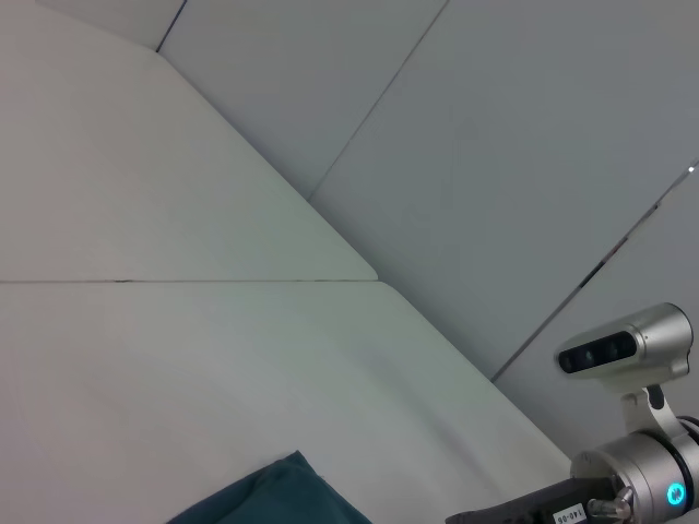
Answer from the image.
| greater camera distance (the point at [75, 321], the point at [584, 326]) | the point at [584, 326] |
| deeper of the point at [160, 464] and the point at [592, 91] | the point at [592, 91] |
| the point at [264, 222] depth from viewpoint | 82 cm |
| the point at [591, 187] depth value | 84 cm |
